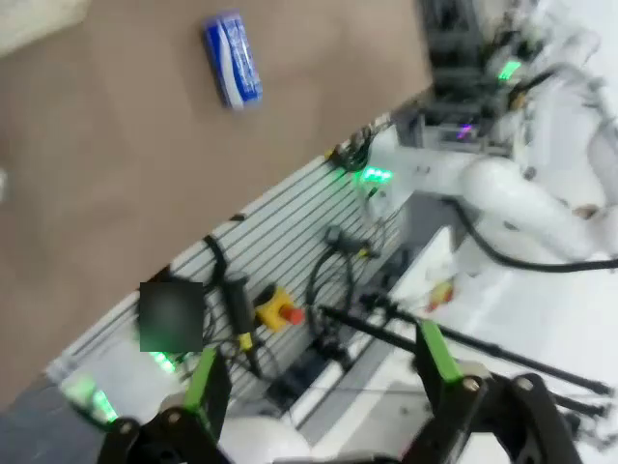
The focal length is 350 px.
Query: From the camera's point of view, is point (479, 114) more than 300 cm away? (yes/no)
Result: No.
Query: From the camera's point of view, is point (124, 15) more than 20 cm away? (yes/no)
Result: Yes.
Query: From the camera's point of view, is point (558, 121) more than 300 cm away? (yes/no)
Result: No.
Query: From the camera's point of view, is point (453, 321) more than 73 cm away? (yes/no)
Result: Yes.
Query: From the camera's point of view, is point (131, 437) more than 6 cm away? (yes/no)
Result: Yes.
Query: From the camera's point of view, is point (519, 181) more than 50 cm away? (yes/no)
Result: Yes.
